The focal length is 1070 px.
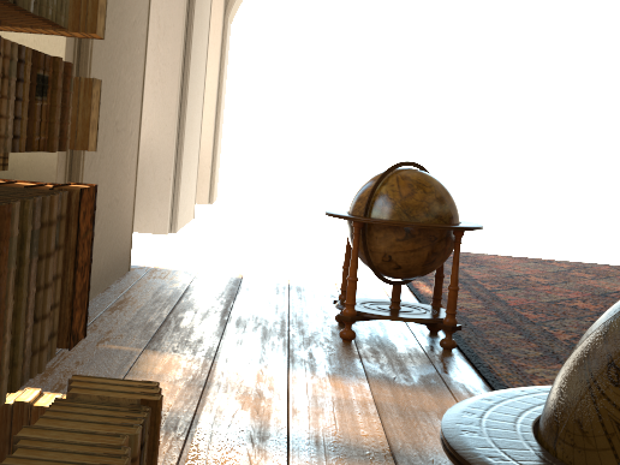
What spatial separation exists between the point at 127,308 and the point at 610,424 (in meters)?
7.43

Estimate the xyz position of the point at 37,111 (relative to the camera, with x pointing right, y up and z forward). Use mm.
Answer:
(-801, 357, 3085)

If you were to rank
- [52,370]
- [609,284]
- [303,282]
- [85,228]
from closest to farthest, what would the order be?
[85,228] < [52,370] < [303,282] < [609,284]

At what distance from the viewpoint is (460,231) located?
8303 mm

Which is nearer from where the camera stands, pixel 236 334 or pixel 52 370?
pixel 52 370

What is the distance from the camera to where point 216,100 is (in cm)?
2365

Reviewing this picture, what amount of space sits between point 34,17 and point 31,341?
1.02 m

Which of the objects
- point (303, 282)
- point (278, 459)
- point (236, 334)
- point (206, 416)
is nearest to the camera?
point (278, 459)

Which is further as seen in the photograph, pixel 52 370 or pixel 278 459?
pixel 52 370

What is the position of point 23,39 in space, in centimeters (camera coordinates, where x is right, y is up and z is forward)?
(-211, 142, 768)

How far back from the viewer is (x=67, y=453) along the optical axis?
303 cm

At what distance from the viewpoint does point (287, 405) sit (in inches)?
245

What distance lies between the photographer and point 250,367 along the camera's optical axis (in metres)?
7.11

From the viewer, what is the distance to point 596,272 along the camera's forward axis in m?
15.7

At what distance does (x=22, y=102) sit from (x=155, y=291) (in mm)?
7253

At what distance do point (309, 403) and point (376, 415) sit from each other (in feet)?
1.35

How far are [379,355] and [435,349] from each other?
2.18 feet

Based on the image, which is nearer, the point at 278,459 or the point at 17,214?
the point at 17,214

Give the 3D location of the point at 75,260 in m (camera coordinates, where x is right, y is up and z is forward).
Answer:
(-0.83, -0.10, 3.73)

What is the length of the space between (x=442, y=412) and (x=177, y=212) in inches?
403

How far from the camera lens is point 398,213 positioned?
8.28 m

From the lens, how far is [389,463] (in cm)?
523

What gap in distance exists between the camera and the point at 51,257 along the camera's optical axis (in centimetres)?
338
